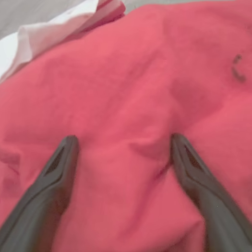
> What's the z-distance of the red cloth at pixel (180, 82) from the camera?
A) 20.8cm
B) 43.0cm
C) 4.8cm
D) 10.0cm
D)
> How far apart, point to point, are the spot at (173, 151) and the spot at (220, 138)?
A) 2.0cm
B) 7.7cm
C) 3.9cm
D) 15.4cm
A)
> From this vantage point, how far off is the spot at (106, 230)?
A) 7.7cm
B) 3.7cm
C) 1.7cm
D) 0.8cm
A)
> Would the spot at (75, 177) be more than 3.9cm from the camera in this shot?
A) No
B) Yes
B)
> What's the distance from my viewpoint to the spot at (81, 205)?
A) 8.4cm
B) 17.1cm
A)
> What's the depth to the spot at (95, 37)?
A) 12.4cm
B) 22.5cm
A)
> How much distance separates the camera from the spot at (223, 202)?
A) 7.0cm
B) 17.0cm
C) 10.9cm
A)
